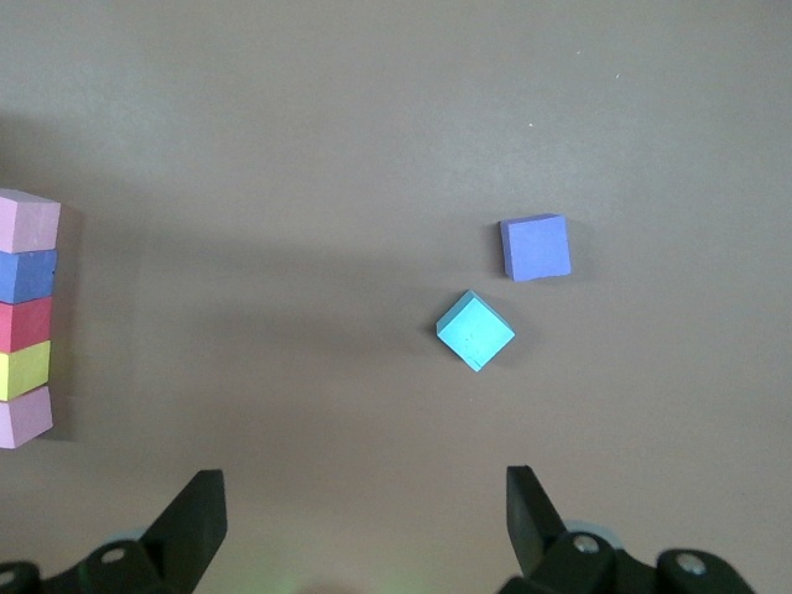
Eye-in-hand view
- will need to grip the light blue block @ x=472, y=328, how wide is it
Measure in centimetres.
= 6.9
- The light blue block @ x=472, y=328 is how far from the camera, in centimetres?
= 51.6
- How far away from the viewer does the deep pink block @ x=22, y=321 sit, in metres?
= 0.563
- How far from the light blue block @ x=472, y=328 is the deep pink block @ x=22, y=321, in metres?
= 0.527
